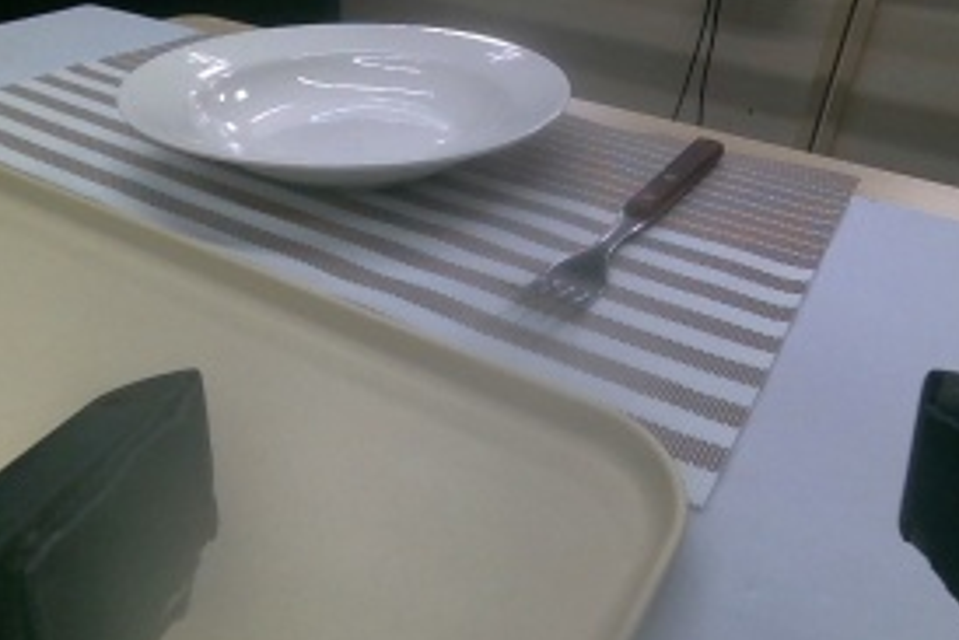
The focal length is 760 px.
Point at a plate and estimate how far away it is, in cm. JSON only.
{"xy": [344, 103], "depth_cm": 42.0}
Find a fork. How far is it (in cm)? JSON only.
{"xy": [568, 285], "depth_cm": 28.9}
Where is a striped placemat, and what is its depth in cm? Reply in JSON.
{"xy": [425, 250], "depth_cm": 30.6}
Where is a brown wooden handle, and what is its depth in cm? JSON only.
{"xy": [652, 201], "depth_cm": 33.3}
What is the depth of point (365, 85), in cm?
42.9
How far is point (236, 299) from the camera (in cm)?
26.4
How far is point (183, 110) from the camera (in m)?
0.354
